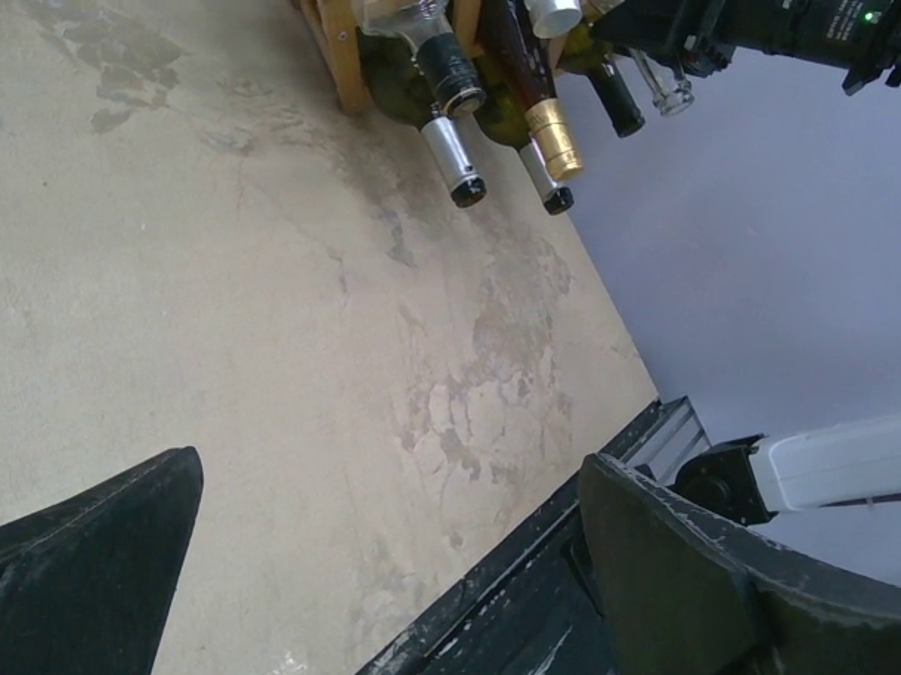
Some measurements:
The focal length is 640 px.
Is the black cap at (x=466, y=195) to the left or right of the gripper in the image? Right.
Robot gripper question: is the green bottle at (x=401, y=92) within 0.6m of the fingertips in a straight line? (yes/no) Yes.
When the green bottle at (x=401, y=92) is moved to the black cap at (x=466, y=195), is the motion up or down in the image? Down.
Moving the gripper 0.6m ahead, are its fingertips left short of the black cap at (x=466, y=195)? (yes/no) No.
